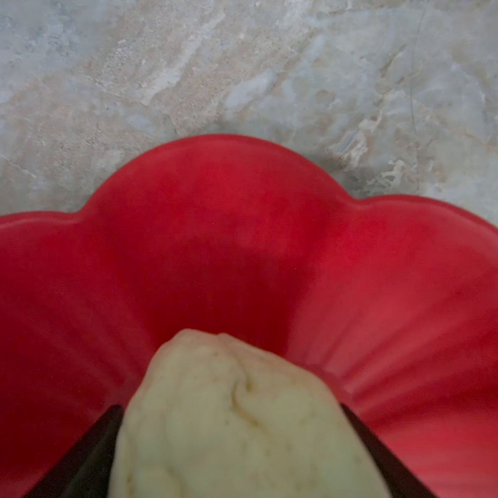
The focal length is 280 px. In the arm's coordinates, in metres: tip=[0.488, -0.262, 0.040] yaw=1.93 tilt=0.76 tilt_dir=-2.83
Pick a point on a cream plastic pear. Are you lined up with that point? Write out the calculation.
Cream plastic pear: at (235, 425)
Spot straight below the gripper: (224, 417)
Error right in the picture ≈ 0.000 m
Error up in the picture ≈ 0.004 m
Picture right, in the arm's axes = (cos(yaw), sin(yaw)) = (cos(1.93), sin(1.93)) = (-0.352, 0.936)
Picture up, in the arm's axes = (-sin(yaw), cos(yaw)) = (-0.936, -0.352)
Move = error right × picture right + error up × picture up = 0.000 × (-0.352, 0.936) + 0.004 × (-0.936, -0.352) = (-0.004, -0.001) m
Goal = tip + move = (0.488, -0.262) + (-0.004, -0.001) = (0.484, -0.263) m
Length of the move = √((-0.004)² + (-0.001)²) = 0.004 m
Lined up (within 0.02 m)? 0.004 < 0.02, so yes
